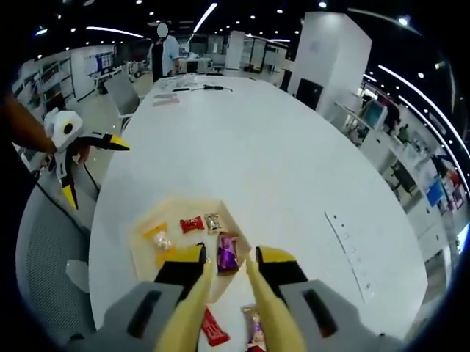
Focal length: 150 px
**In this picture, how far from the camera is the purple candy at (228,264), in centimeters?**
22.3 cm

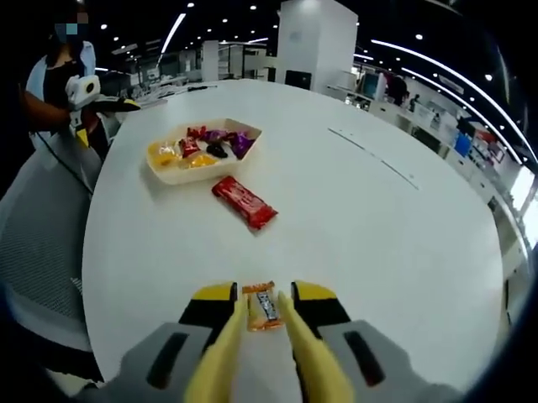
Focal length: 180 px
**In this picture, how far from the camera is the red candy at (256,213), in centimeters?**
19.1 cm

